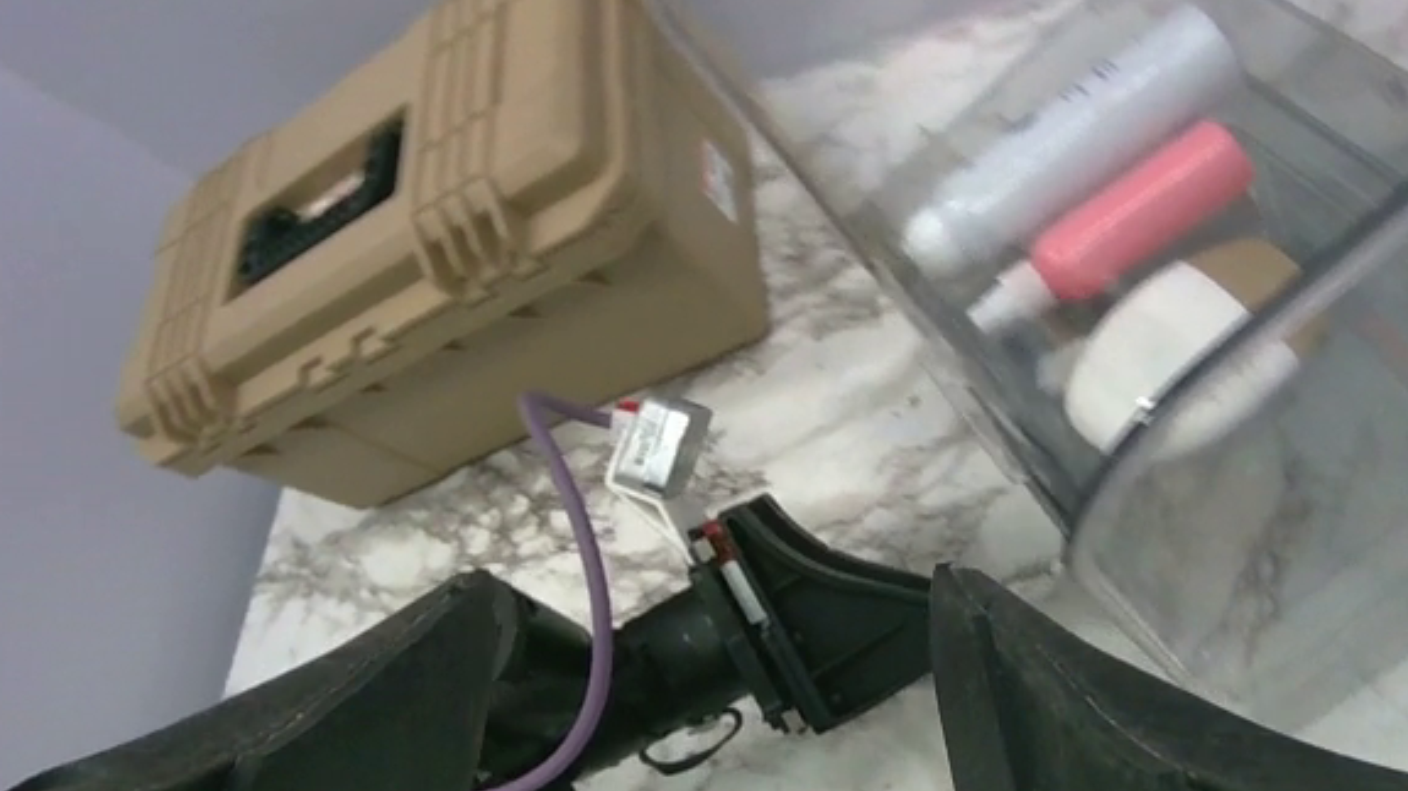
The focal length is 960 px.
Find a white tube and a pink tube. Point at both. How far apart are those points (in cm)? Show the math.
White tube: pixel (1164, 82), depth: about 37.7 cm
Pink tube: pixel (1196, 175), depth: about 36.9 cm
Difference across the image: about 4.0 cm
Depth difference = 37.7 - 36.9 = 0.8 cm
Total distance = sqrt(difference across the image^2 + depth difference^2) = sqrt(4.0^2 + 0.8^2) = 4.1 cm
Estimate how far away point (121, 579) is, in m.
0.833
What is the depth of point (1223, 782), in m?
0.065
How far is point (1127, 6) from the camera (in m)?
0.390
